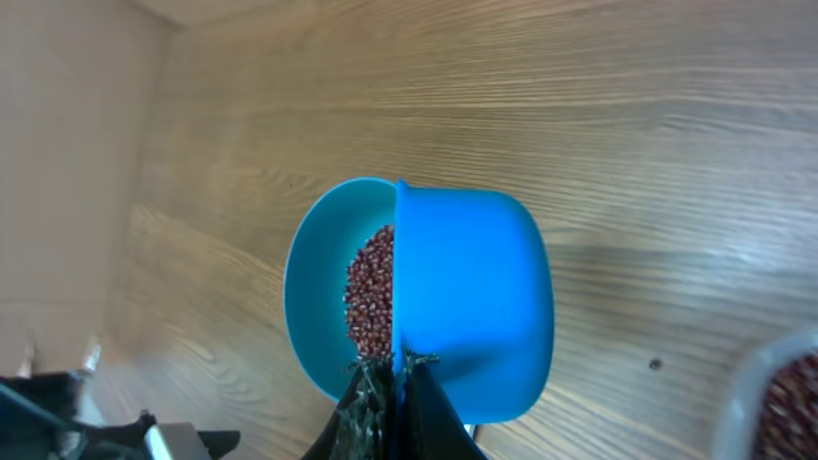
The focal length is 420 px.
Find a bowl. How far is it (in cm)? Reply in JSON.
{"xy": [353, 210], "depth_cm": 35.7}
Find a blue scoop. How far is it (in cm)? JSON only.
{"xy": [473, 308], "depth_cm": 10.3}
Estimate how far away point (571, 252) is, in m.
0.314
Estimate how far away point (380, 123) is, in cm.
45.9
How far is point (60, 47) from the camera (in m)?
0.750
